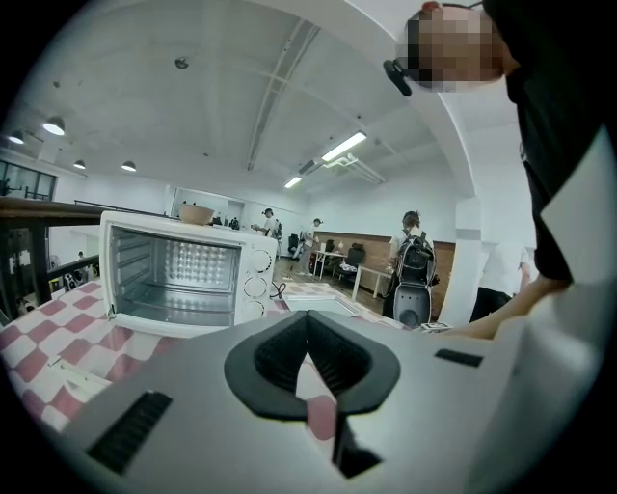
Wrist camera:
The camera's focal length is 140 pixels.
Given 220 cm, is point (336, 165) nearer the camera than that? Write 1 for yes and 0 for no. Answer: 0
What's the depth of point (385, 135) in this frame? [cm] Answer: Roughly 224 cm.
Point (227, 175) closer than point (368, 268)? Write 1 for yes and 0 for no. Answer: 0
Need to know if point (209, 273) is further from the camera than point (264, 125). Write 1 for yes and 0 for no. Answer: 0
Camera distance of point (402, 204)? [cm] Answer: Roughly 277 cm.
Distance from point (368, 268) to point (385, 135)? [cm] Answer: Roughly 260 cm.
